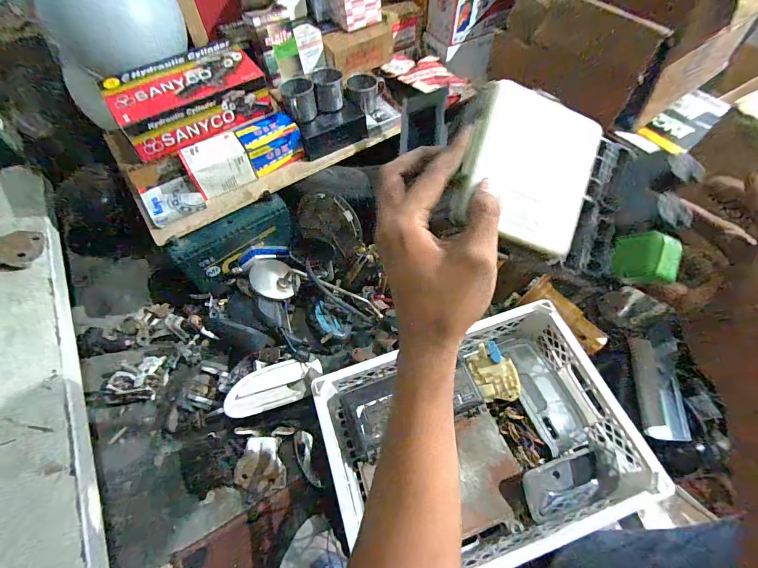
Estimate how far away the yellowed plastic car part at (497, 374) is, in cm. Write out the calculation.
Edges: (480, 342), (511, 401)
Physical span ≈ 12.1 cm
Span in the image = √((511 − 480)² + (401 − 342)²) = 67 px
Focal length ≈ 360 px
Distance = focal length × physical span ÷ span in the image = 360 × 12.1 ÷ 67 = 65.0 cm
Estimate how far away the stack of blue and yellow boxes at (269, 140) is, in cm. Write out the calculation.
Edges: (246, 154), (299, 130)
Physical span ≈ 11.9 cm
Span in the image = √((299 − 246)² + (154 − 130)²) = 58 px
Distance = focal length × physical span ÷ span in the image = 360 × 11.9 ÷ 58 = 73.9 cm
